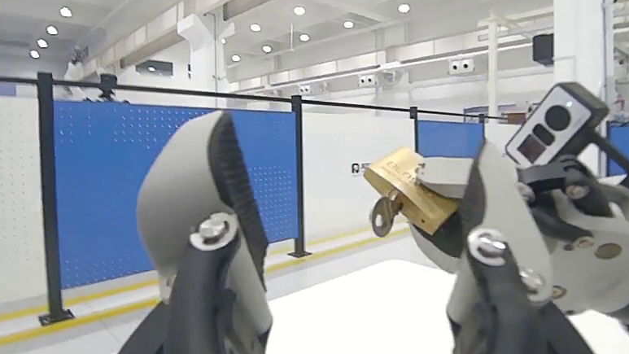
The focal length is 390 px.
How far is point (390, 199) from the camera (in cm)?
19.0
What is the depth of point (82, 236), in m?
1.86
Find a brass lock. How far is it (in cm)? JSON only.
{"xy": [395, 174], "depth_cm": 19.3}
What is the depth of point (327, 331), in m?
0.54
